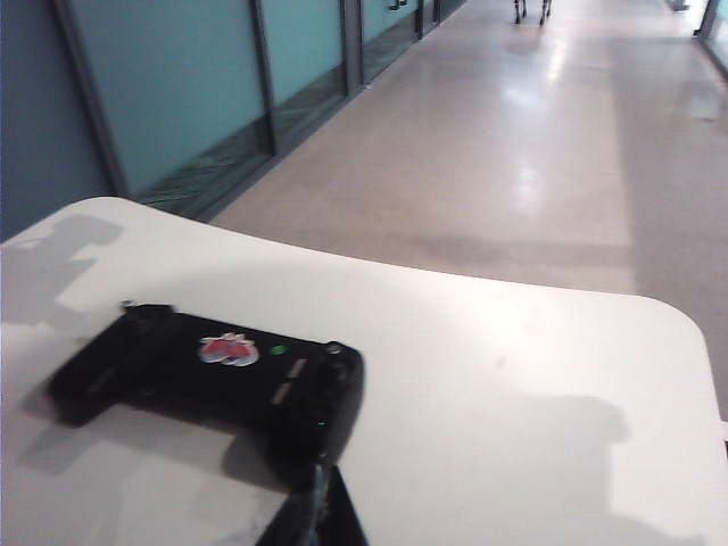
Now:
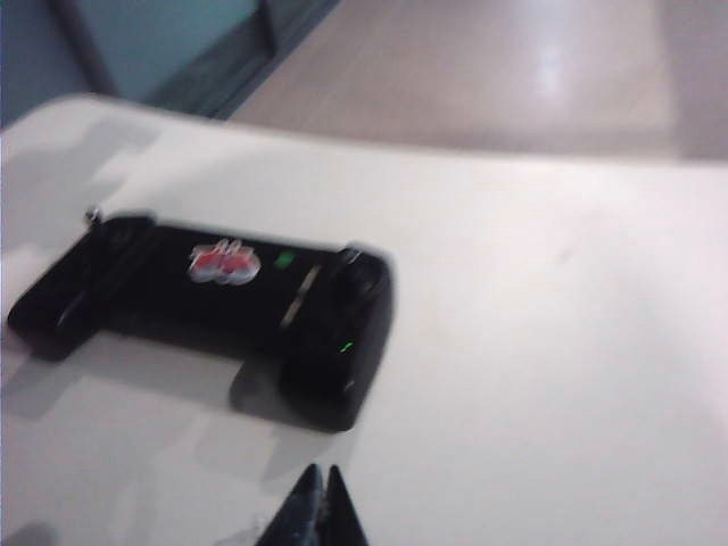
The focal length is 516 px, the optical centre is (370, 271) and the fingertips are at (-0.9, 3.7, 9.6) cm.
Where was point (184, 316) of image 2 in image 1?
[194, 392]
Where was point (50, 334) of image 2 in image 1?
[80, 403]
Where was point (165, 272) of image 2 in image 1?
[181, 354]
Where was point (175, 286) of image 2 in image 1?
[188, 366]
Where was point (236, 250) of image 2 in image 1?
[239, 342]
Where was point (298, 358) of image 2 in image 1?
[284, 430]
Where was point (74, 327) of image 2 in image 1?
[99, 397]
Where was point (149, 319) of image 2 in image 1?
[165, 392]
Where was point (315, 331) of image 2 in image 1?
[299, 408]
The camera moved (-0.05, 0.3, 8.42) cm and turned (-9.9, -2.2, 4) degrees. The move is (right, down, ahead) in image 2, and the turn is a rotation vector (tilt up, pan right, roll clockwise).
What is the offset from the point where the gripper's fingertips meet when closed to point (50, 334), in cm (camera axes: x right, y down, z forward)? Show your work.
Match in image 1: (80, 403)
Lens distortion: small
Without the rotation = (80, 403) rotated by (9.9, 2.2, -4) degrees = (120, 328)
Parallax in x = 120 - 50 = 70 px
Pixels from centre = 120 - 370 = -250 px
Depth = (focal length * move right - pixels from centre * move ahead) / parallax = (516 * (-0.05) - (-250) * 8.42) / 70 = (-25.8 - (-2105)) / 70 = 2079.2 / 70 = 29.7 cm
Right of the camera ~ -18.3 cm
Down from the camera ~ 3.6 cm
Offset = (right, down, depth) - fingertips = (-18.3, 3.6, 29.7) - (-0.9, 3.7, 9.6) = (-17.4, -0.1, 20.1) cm
Between the fingers? no
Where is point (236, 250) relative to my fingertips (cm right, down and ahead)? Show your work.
Match in image 1: (239, 342)
Lens distortion: small
Without the rotation = (239, 342) rotated by (9.9, 2.2, -4) degrees = (263, 260)
Parallax in x = 263 - 236 = 27 px
Pixels from centre = 263 - 370 = -107 px
Depth = (focal length * move right - pixels from centre * move ahead) / parallax = (516 * (-0.05) - (-107) * 8.42) / 27 = (-25.8 - (-900.94)) / 27 = 875.14 / 27 = 32.4 cm
Right of the camera = (x - centre x) * depth / focal length = (236 - 370) * 32.4 / 516 = -8.4 cm
Down from the camera = (y - centre y) * depth / focal length = (250 - 271) * 32.4 / 516 = -1.3 cm
Offset = (right, down, depth) - fingertips = (-8.4, -1.3, 32.4) - (-0.9, 3.7, 9.6) = (-7.5, -5.0, 22.8) cm
Between the fingers? no
